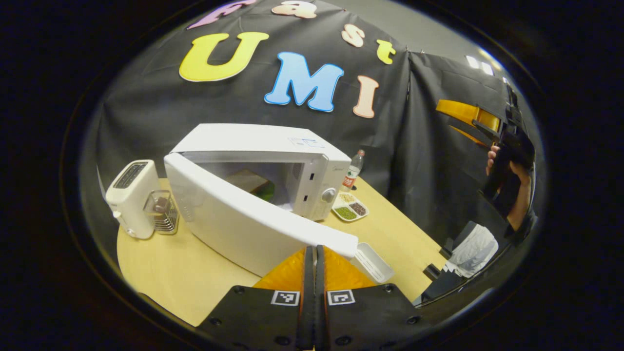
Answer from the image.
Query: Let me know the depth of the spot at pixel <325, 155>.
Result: about 37.8 cm
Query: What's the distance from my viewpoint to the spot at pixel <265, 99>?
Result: about 55.2 cm
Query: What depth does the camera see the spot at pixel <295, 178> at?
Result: about 44.7 cm
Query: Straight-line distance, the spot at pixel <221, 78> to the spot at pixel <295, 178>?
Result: about 51.3 cm
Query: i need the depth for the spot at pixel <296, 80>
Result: about 55.5 cm
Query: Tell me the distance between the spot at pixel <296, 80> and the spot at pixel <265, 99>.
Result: about 16.7 cm
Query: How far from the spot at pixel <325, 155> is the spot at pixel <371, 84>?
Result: about 73.5 cm
